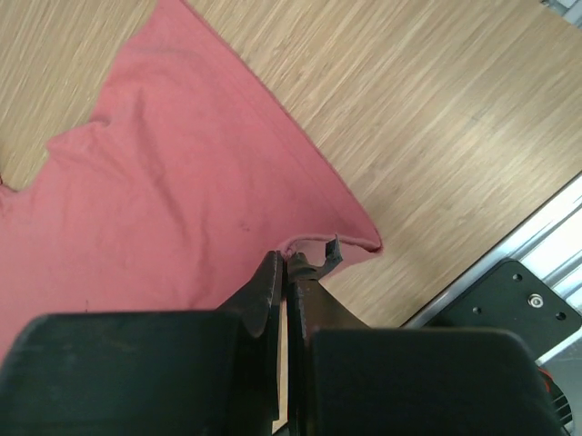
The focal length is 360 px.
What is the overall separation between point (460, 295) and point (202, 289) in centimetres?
25.6

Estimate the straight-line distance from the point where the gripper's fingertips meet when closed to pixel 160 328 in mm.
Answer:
116

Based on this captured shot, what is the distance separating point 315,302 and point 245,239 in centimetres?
27.8

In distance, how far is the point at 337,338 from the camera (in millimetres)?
34

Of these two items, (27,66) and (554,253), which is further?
(27,66)

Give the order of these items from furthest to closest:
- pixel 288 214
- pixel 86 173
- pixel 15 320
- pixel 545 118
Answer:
pixel 15 320, pixel 86 173, pixel 288 214, pixel 545 118

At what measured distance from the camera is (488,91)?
0.28 metres

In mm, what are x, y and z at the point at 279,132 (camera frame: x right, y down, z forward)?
(-12, -81, 339)

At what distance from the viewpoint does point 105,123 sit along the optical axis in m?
0.41

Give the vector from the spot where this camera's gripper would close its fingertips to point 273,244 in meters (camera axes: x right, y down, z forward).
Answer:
(-0.016, 0.009, 0.204)

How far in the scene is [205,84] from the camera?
0.36m

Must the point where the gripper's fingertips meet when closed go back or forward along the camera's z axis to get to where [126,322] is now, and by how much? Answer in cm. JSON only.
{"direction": "back", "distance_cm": 11.5}

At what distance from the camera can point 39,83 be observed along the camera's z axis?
0.44m

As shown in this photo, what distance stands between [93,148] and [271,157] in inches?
9.13

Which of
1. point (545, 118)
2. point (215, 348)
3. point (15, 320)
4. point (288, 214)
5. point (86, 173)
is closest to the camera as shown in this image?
point (215, 348)

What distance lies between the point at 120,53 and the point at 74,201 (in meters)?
0.19

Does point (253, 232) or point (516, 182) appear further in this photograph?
point (253, 232)

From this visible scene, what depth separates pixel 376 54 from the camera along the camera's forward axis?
30.1cm

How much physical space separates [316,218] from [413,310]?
4.69 inches

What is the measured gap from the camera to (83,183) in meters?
0.43

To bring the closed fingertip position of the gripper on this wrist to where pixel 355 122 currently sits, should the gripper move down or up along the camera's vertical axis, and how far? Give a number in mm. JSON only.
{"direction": "up", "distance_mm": 102}

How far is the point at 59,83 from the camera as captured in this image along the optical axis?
43.0 centimetres

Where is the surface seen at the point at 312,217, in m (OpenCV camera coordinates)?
(0.019, 0.000, 0.336)

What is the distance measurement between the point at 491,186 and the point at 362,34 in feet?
0.55

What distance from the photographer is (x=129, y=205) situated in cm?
41.1

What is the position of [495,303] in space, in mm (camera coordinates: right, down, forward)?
(162, 69, 282)

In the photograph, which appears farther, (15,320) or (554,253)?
(15,320)
